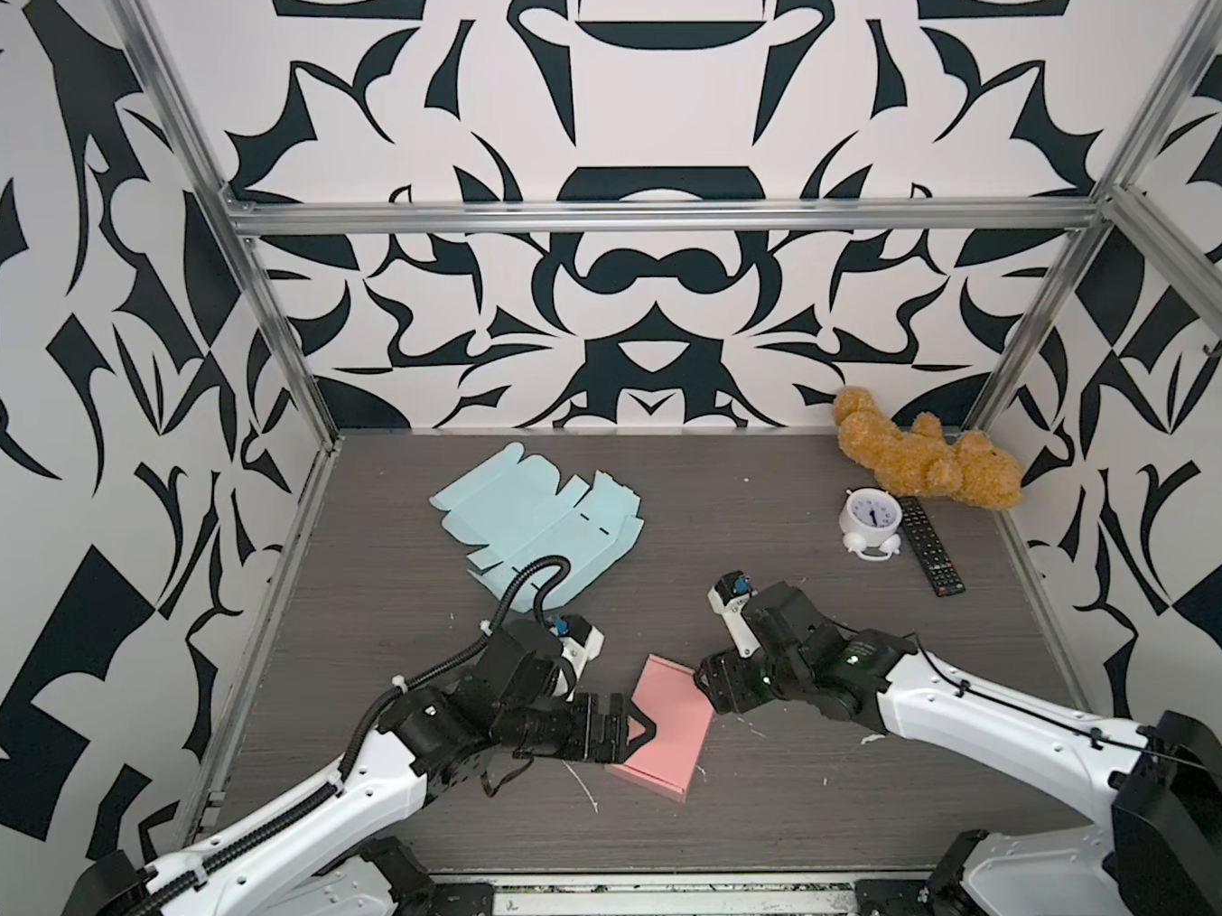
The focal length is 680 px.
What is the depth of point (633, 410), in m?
1.254
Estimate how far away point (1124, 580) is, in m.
0.923
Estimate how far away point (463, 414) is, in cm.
125.2
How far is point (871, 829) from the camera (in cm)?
82.1
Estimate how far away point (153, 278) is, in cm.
83.4
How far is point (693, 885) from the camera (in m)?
0.790
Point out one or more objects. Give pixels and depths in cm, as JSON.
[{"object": "white alarm clock", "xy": [871, 517], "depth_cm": 109.0}, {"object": "black remote control", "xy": [944, 577], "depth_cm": 103.8}, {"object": "brown teddy bear", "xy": [920, 458], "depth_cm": 108.8}]
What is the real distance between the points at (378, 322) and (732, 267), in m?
0.569
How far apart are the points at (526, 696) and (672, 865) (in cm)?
33.5
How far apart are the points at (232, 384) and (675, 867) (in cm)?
89.0
